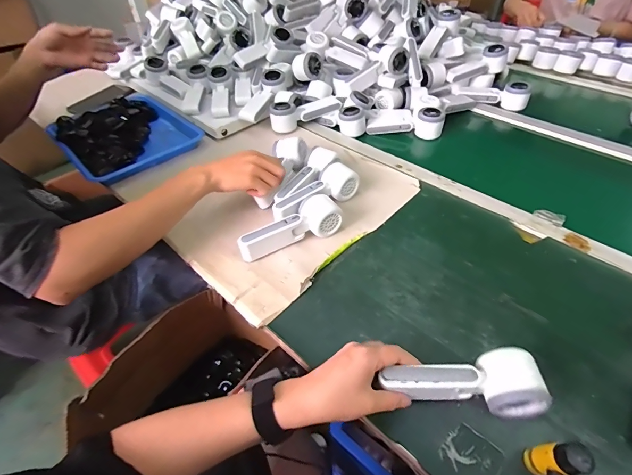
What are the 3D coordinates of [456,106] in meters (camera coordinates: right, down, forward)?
(0.337, -0.314, 0.832)

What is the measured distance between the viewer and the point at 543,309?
0.460 m

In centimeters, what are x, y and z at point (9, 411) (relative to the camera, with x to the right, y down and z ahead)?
(-98.0, 55.7, 111.1)

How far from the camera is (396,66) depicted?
0.818 meters

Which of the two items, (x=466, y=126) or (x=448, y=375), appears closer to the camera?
(x=448, y=375)

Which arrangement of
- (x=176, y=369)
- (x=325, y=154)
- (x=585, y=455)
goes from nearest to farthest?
1. (x=585, y=455)
2. (x=325, y=154)
3. (x=176, y=369)

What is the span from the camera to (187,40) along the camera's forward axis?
1.005m

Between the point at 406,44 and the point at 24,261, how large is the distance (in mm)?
862

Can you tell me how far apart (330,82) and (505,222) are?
1.785ft

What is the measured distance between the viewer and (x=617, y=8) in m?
1.260

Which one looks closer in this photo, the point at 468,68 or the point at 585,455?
the point at 585,455

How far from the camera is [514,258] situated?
1.729ft

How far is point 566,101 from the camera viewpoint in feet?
3.578

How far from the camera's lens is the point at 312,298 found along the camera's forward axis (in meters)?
0.487

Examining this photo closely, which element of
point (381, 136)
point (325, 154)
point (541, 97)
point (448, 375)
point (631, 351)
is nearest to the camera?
point (448, 375)

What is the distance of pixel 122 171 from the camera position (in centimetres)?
68.0

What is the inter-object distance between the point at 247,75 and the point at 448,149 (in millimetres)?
603

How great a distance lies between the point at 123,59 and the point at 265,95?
48.1cm

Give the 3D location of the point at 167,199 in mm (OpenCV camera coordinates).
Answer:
(-213, -54, 497)

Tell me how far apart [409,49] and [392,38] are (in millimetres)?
97

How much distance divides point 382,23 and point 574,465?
3.310ft

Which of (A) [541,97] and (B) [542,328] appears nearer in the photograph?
(B) [542,328]

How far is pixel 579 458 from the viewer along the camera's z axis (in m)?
0.285
